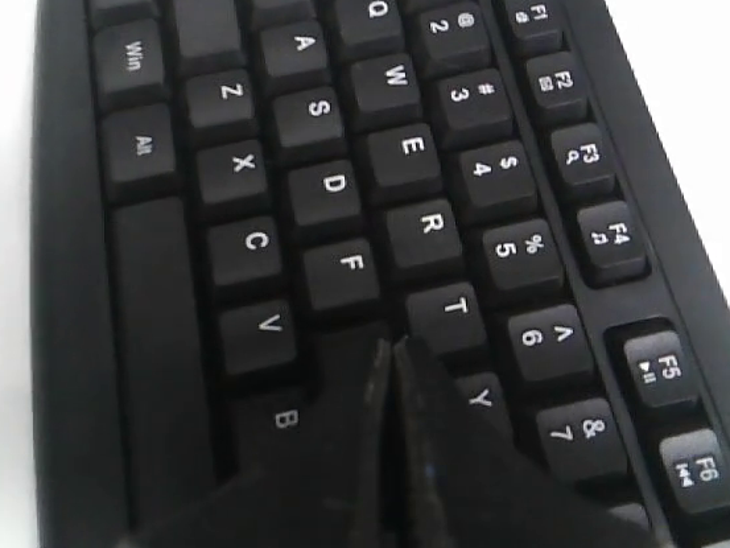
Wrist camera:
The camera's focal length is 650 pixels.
In the actual world, the spot at pixel (411, 254) is how far from the spot at pixel (577, 0)? Give it in millimetres. Just the number. Answer: 75
In the actual world, the spot at pixel (391, 267) is how far from the spot at pixel (58, 41)? Give it in millimetres. Just the number. Answer: 99
In the actual world, the spot at pixel (460, 532) is how far from the spot at pixel (578, 309)? Give it in millimetres. Just the number. Answer: 82
depth of the spot at pixel (411, 254)
Give it in millimetres. Just the number. Answer: 133
Work out which of the spot at pixel (578, 309) and the spot at pixel (15, 284) is closer to the camera. Answer: spot at pixel (578, 309)
Estimate the distance between the camera and the spot at pixel (577, 0). Give it in millimetres. Just the number. Answer: 150
How far into the scene is the spot at pixel (391, 267), counting from the camera? Give it in millimetres. Just the number. Answer: 133
Depth of the spot at pixel (460, 532) from the viewer? Give it in millimetres. Just the number. Answer: 57
